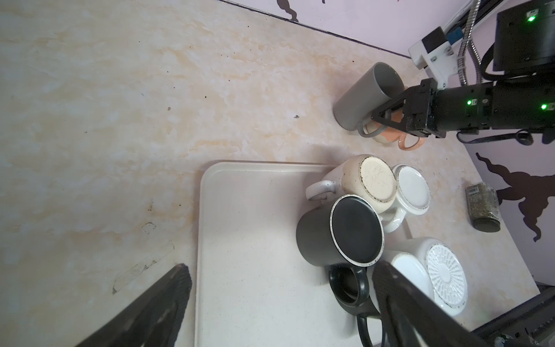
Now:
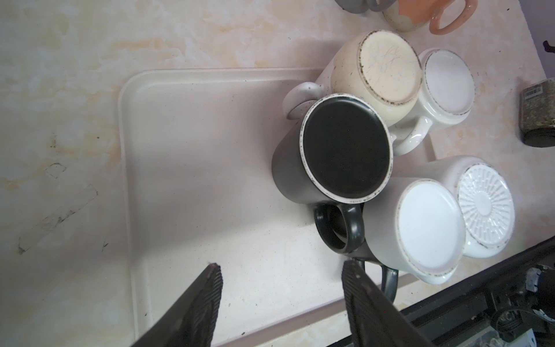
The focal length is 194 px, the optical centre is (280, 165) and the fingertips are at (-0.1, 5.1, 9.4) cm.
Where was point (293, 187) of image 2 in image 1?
[316, 252]
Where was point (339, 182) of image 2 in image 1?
[352, 250]
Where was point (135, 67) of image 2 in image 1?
[209, 157]
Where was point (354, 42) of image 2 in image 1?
[356, 162]
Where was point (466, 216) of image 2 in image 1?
[434, 281]
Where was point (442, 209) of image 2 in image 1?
[418, 275]
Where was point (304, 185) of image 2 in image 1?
[327, 250]
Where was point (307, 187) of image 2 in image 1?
[330, 252]
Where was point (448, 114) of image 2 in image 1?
[415, 208]
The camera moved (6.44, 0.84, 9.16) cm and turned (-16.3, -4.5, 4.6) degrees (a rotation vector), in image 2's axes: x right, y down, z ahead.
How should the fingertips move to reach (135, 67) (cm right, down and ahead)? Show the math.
Same point in image 1: (209, 157)
Lens distortion: small
With the camera's turn undone = (209, 157) rotated by (16.3, 4.5, -4.6) degrees = (220, 106)
Parallax in x = 220 − 135 = 85 px
Pixels from centre = 220 − 280 = -60 px
Depth = (focal length × move right − pixels from centre × move ahead) / parallax = (194 × 6.44 − (-60) × 9.16) / 85 = (1249.36 − (-549.6)) / 85 = 1798.96 / 85 = 21.2 cm
Right of the camera ≈ -16.0 cm
Down from the camera ≈ -10.0 cm
Offset = (right, down, depth) − fingertips = (-16.0, -10.0, 21.2) − (-0.1, 5.1, 9.4) = (-15.9, -15.1, 11.8) cm
If I closed now, would that point be between the fingertips? no
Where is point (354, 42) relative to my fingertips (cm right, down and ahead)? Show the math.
Same point in image 1: (356, 162)
Lens distortion: small, but non-square pixels can throw off triangulation
Estimated depth ≈ 17.1 cm
Right of the camera ≈ 6.5 cm
Down from the camera ≈ -10.1 cm
Offset = (right, down, depth) − fingertips = (6.5, -10.1, 17.1) − (-0.1, 5.1, 9.4) = (6.6, -15.2, 7.7) cm
If I closed now, would that point be between the fingertips? no
